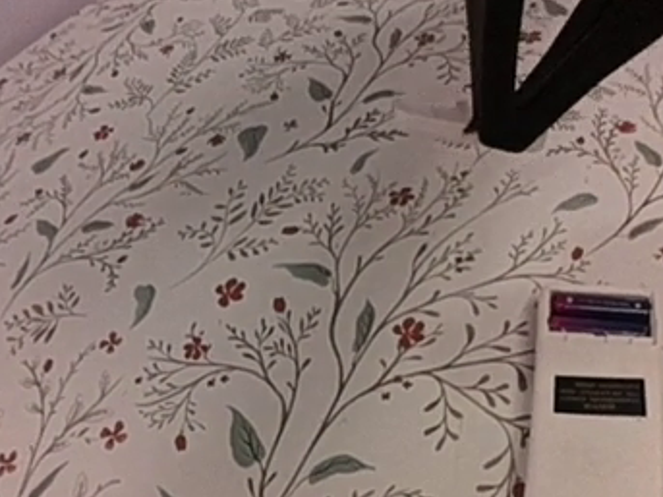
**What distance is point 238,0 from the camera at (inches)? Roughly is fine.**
22

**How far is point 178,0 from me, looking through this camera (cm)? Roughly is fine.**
59

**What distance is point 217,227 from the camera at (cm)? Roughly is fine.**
37

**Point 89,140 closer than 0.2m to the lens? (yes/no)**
no

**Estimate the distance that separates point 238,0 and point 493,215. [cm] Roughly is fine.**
35

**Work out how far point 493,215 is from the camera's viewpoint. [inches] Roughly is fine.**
13

